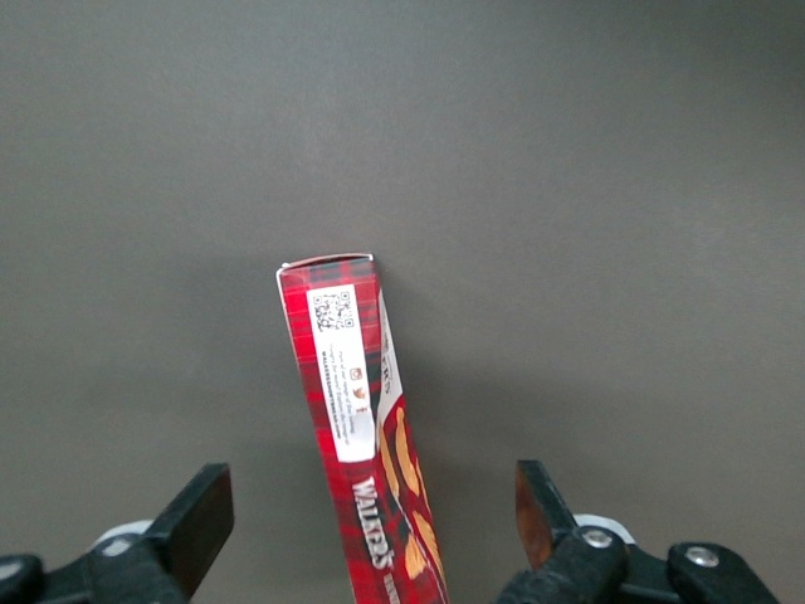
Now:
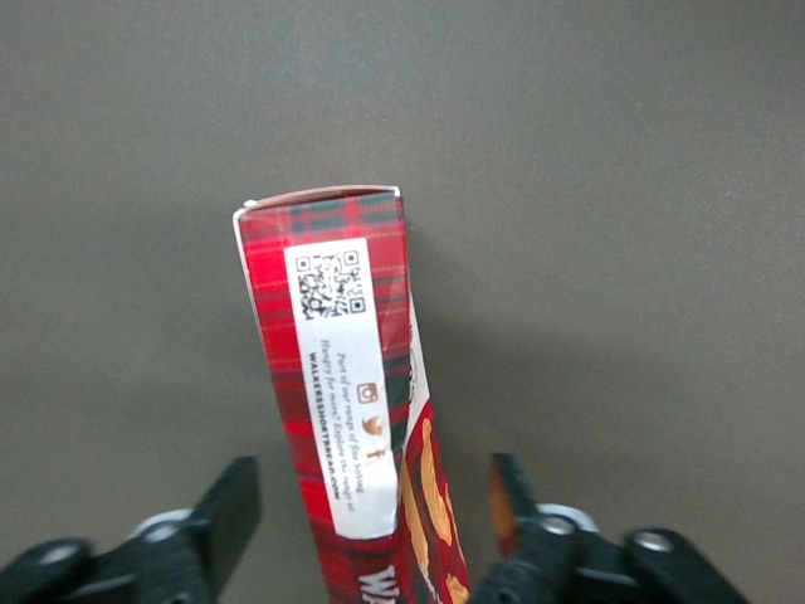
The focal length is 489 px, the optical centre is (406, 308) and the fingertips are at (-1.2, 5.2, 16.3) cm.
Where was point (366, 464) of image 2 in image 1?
[355, 416]
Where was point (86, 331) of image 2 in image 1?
[150, 349]
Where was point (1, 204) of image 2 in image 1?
[93, 259]
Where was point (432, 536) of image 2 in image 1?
[403, 485]
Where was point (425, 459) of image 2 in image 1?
[399, 436]
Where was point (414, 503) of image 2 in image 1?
[389, 458]
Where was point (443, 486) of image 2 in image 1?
[414, 458]
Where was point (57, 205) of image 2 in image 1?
[132, 259]
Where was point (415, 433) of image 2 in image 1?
[391, 414]
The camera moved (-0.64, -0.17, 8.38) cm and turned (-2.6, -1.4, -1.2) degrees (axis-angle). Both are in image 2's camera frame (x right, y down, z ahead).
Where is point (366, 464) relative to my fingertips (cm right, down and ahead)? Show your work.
Same point in image 1: (355, 416)
Lens distortion: small
Corrected for the turn = (355, 416) rotated by (2.6, 1.4, 1.2) degrees = (365, 392)
Shift in y = 392 - 464 = -72 px
Pixels from centre = 392 - 308 = 84 px
Depth = (focal length · move down - pixels from centre · move ahead) / shift = (489 · (-0.17) - 84 · 8.38) / (-72) = (-83.13 - 703.92) / (-72) = -787.05 / (-72) = 10.9 cm
Right of the camera = (x - centre x) · depth / focal length = (366 - 406) · 10.9 / 489 = -0.9 cm
Down from the camera = (y - centre y) · depth / focal length = (464 - 308) · 10.9 / 489 = 3.5 cm
From the fingertips = (right, down, depth) - fingertips = (-0.9, 3.5, 10.9) - (-1.2, 5.2, 16.3) = (0.3, -1.7, -5.4) cm
Between the fingers? no
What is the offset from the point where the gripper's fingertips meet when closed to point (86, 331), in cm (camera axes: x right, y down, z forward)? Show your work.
Same point in image 1: (150, 349)
Lens distortion: small
Corrected for the turn = (150, 349) rotated by (2.6, 1.4, 1.2) degrees = (165, 321)
Shift in x = 165 - 86 = 79 px
Pixels from centre = 165 - 406 = -241 px
Depth = (focal length · move right - pixels from centre · move ahead) / shift = (489 · (-0.64) - (-241) · 8.38) / 79 = (-312.96 - (-2019.58)) / 79 = 1706.62 / 79 = 21.6 cm
Right of the camera ≈ -14.3 cm
Down from the camera ≈ 1.0 cm
From the fingertips = (right, down, depth) - fingertips = (-14.3, 1.0, 21.6) - (-1.2, 5.2, 16.3) = (-13.1, -4.2, 5.3) cm
Between the fingers? no
